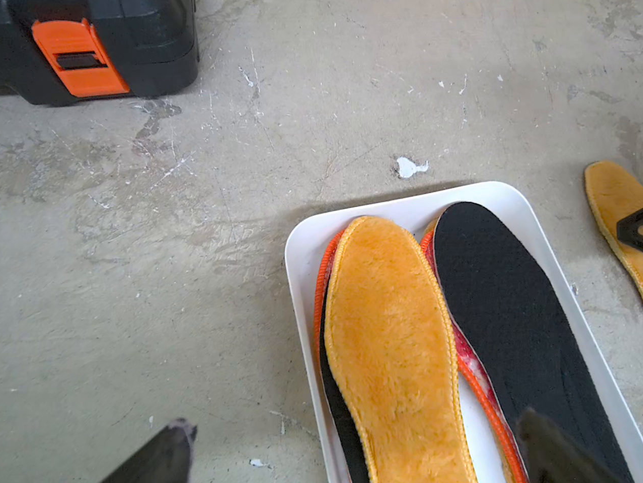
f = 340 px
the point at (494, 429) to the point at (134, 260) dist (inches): 10.7
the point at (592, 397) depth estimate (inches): 7.6
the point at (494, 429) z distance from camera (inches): 8.5
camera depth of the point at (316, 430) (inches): 8.6
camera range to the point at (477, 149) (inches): 12.3
